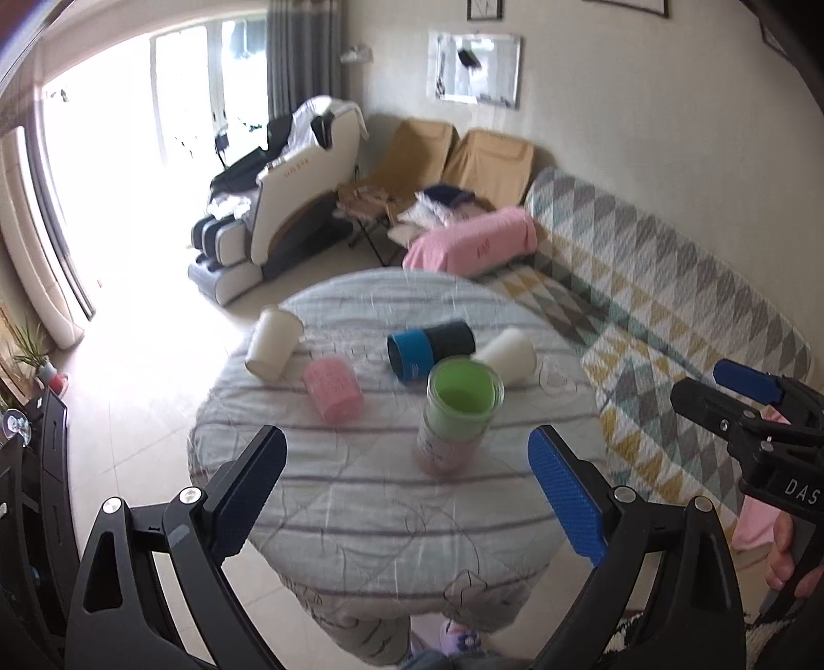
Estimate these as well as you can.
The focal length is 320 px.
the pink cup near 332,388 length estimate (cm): 8
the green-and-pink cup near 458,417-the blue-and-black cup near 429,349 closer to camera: green-and-pink cup
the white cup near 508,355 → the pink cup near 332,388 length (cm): 22
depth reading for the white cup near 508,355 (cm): 39
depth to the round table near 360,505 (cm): 30
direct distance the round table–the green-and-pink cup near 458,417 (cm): 16
